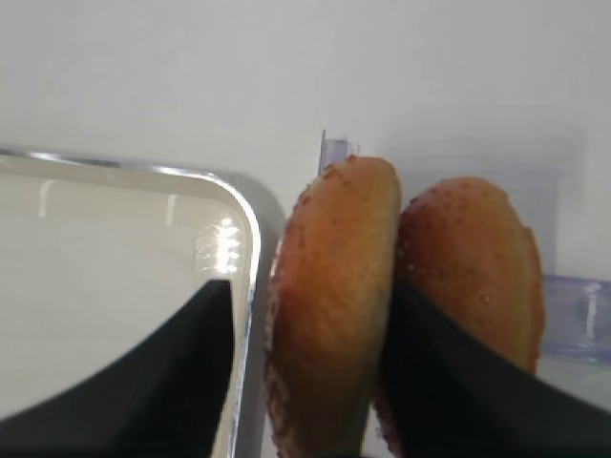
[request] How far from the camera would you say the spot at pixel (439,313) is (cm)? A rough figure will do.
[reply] 10 cm.
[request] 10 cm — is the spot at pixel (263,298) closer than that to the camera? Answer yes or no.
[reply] No.
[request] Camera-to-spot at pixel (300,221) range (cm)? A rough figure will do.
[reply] 10 cm.
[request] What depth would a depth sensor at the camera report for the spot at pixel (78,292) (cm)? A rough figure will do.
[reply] 21 cm.
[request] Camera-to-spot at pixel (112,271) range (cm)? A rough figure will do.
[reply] 21 cm.
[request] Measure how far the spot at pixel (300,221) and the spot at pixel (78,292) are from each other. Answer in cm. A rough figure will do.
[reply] 15 cm.
